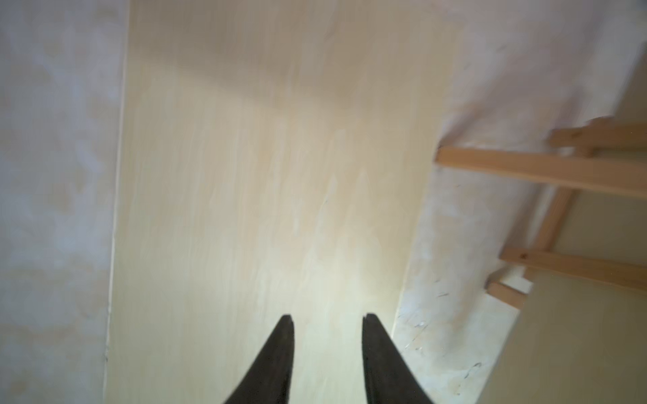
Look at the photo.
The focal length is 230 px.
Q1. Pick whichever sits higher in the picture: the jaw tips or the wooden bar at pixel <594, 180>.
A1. The wooden bar at pixel <594, 180> is higher in the picture.

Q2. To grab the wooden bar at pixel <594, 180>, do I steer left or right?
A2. Confirmed: right.

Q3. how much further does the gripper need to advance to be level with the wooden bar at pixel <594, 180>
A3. The wooden bar at pixel <594, 180>: 8.6 centimetres.

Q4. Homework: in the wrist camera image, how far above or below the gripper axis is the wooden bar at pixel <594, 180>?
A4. Nudge it 2.8 centimetres up.

